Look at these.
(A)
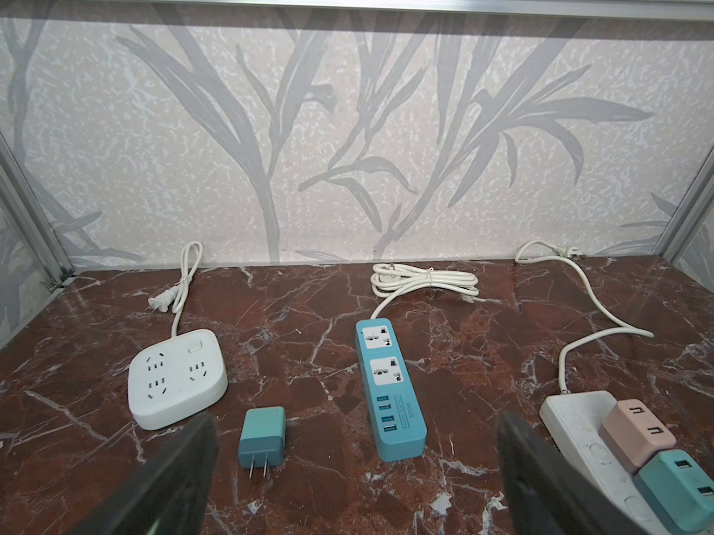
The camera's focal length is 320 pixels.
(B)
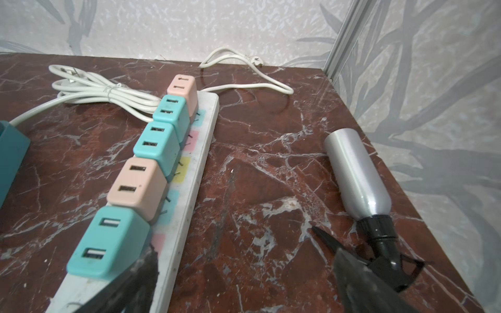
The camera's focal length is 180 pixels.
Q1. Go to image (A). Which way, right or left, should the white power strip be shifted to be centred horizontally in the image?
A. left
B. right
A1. A.

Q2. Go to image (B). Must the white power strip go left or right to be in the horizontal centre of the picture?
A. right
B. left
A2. A.

